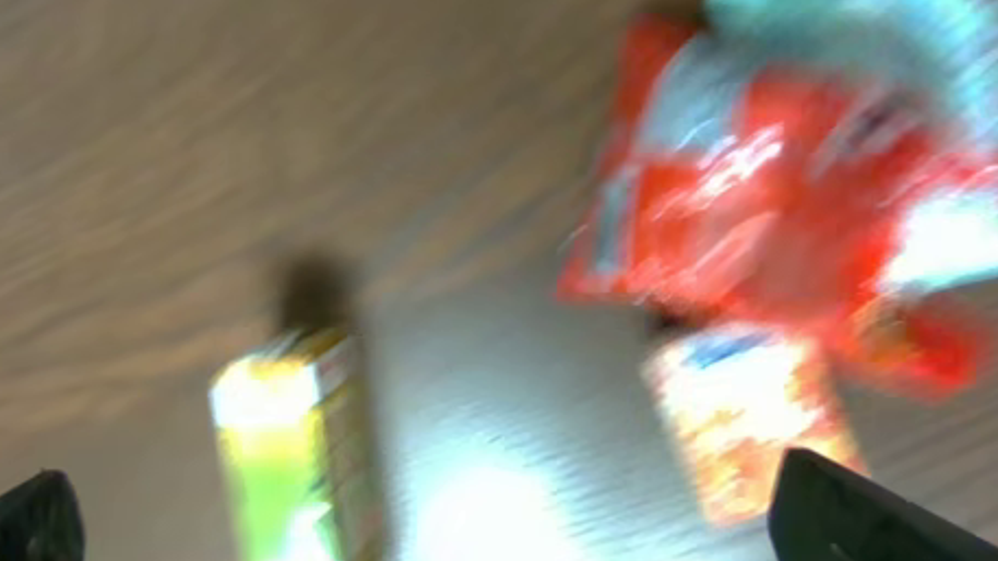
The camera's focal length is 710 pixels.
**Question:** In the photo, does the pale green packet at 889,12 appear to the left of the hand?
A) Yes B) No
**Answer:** B) No

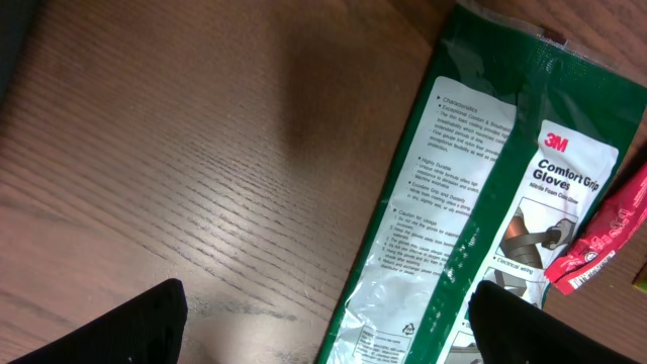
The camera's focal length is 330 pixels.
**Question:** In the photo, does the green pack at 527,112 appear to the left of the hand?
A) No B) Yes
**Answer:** A) No

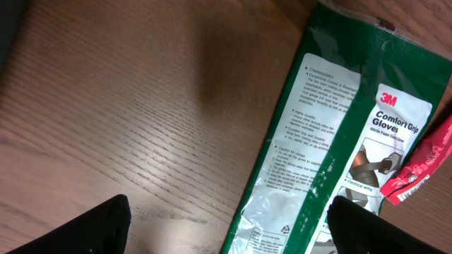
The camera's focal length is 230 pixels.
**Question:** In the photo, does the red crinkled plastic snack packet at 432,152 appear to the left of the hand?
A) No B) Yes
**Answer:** A) No

